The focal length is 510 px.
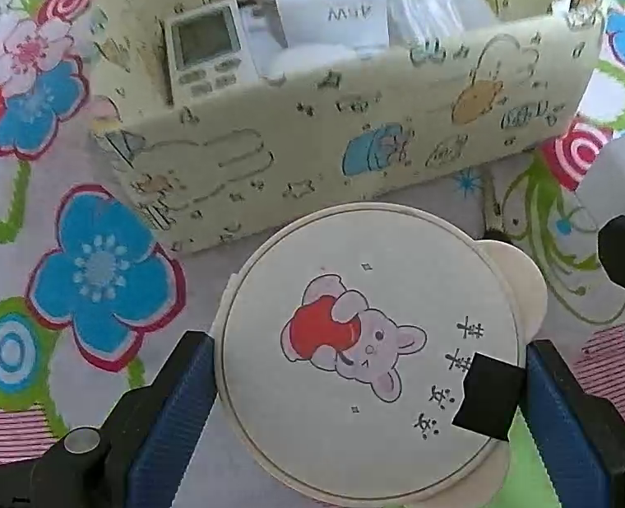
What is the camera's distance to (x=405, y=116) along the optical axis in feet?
0.58

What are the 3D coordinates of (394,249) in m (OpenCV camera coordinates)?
(0.020, -0.001, 0.123)

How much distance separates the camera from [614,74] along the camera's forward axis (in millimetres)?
267

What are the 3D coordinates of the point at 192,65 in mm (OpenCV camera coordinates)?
(-64, -95, 243)

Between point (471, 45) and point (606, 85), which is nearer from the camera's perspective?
point (471, 45)

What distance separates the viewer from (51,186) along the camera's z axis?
0.25 meters

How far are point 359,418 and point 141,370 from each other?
0.14 metres

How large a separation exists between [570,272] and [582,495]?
0.570ft

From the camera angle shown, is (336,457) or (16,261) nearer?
(336,457)

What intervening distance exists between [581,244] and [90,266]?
0.24 m

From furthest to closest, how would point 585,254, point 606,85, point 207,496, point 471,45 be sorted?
point 606,85 > point 585,254 > point 207,496 > point 471,45

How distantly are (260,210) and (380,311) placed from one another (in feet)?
0.34

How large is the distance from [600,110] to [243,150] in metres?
0.22

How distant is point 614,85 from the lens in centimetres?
26.4

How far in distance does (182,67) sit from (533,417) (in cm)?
22.7

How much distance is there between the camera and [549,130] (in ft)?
0.72

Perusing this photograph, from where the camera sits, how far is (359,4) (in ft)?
0.76

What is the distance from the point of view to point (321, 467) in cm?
10.8

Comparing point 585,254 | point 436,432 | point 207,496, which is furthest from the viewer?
point 585,254

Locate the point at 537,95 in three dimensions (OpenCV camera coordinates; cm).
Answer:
(9.4, -6.6, 19.0)

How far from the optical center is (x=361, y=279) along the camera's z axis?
121 mm

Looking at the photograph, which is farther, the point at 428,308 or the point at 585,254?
the point at 585,254

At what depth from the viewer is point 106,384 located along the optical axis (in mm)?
215
